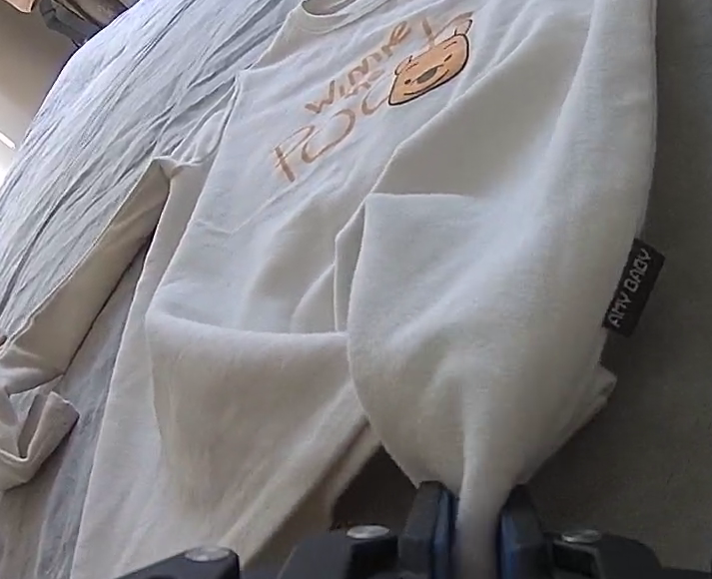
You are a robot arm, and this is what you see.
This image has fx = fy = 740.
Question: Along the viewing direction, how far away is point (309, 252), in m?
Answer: 0.286 meters or so.

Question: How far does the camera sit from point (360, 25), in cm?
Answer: Close to 44.0 centimeters.

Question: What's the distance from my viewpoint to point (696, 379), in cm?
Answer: I'd say 16.0 centimeters.

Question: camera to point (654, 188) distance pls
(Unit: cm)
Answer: Roughly 20.6 centimeters from the viewpoint.

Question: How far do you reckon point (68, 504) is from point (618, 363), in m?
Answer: Roughly 0.311 meters.

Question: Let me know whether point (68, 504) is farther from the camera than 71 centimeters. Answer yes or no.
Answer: No.

